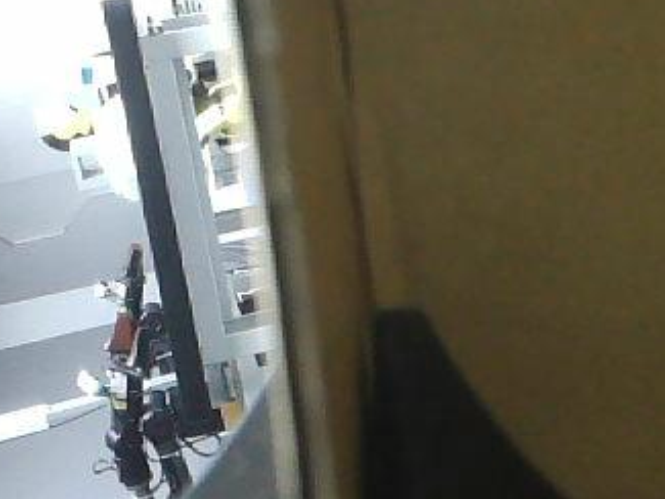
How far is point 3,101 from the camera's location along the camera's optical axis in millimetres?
5594

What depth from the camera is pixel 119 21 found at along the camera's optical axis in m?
1.952

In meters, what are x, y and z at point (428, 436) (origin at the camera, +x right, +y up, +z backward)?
(0.008, -0.016, -0.090)

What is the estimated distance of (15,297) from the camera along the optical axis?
5862 millimetres

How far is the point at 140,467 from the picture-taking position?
86.42 inches

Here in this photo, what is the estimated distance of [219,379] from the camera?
7.227 ft

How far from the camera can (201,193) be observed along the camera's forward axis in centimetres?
214.4

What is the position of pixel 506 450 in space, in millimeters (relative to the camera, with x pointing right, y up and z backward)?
(15, -17, -88)

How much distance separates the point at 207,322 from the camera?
2.192 meters

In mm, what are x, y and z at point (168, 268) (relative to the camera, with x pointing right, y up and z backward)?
(-344, -39, -2159)

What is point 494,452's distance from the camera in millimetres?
88

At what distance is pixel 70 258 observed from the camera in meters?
5.921
